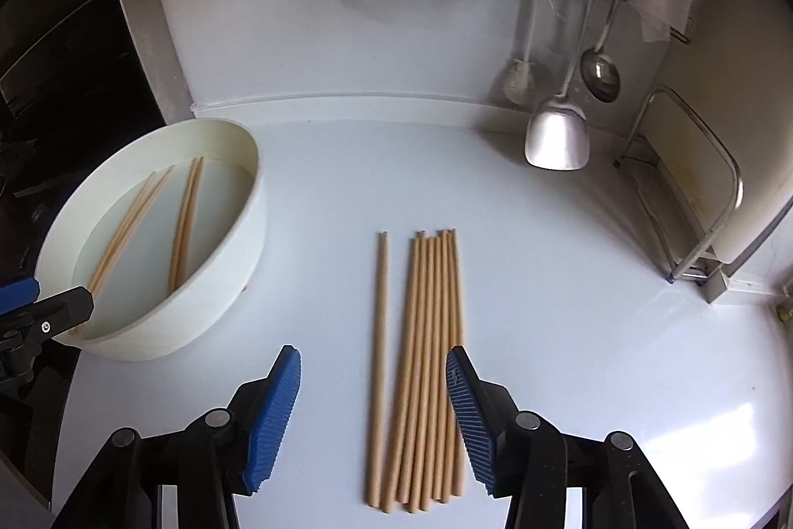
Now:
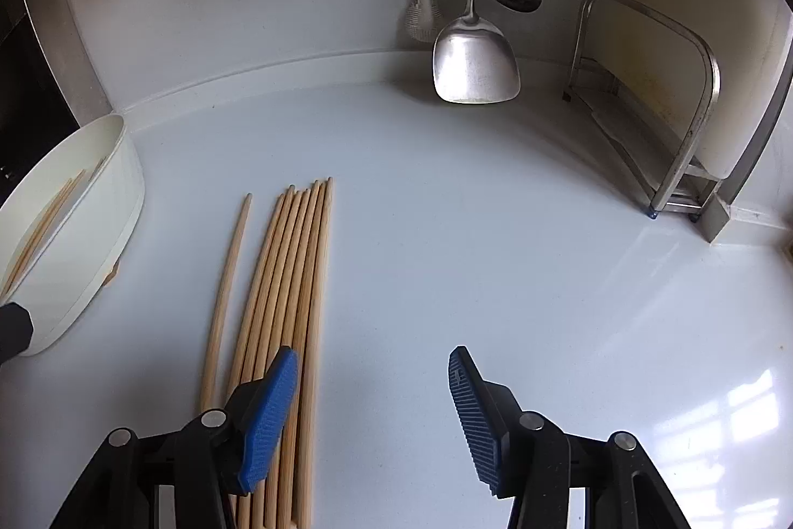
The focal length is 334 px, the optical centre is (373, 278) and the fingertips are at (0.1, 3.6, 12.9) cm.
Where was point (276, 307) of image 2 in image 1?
[432, 337]
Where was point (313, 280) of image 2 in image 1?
[457, 317]
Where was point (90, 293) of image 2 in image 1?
[225, 302]
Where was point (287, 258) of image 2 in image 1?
[434, 296]
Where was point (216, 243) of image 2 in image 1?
[359, 274]
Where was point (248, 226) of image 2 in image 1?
[390, 263]
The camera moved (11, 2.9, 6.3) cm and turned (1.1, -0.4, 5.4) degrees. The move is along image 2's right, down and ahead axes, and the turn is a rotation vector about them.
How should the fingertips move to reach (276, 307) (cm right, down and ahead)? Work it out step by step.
In image 1: (432, 337)
Lens distortion: small
Without the rotation = (432, 337) rotated by (-1.1, 0.4, -5.4) degrees = (440, 338)
Disparity in x = 440 - 276 = 164 px
Pixels from centre = 440 - 373 = 67 px
Depth = (focal length * move right - pixels from centre * move ahead) / disparity = (334 * 11 - 67 * 6.3) / 164 = (3674 - 422.1) / 164 = 3251.9 / 164 = 19.8 cm
Right of the camera ~ -5.9 cm
Down from the camera ~ 1.7 cm
From the fingertips = (right, down, depth) - fingertips = (-5.9, 1.7, 19.8) - (0.1, 3.6, 12.9) = (-6.0, -1.9, 6.9) cm
Is that point where the fingertips would close? no
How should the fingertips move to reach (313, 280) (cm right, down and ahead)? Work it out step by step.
In image 1: (457, 317)
Lens distortion: small
Without the rotation = (457, 317) rotated by (-1.1, 0.4, -5.4) degrees = (463, 315)
Disparity in x = 463 - 313 = 150 px
Pixels from centre = 463 - 373 = 90 px
Depth = (focal length * move right - pixels from centre * move ahead) / disparity = (334 * 11 - 90 * 6.3) / 150 = (3674 - 567) / 150 = 3107 / 150 = 20.7 cm
Right of the camera = (x - centre x) * depth / focal length = (313 - 373) * 20.7 / 334 = -3.7 cm
Down from the camera = (y - centre y) * depth / focal length = (280 - 278) * 20.7 / 334 = 0.1 cm
From the fingertips = (right, down, depth) - fingertips = (-3.7, 0.1, 20.7) - (0.1, 3.6, 12.9) = (-3.8, -3.5, 7.8) cm
Is that point where the fingertips would close? no
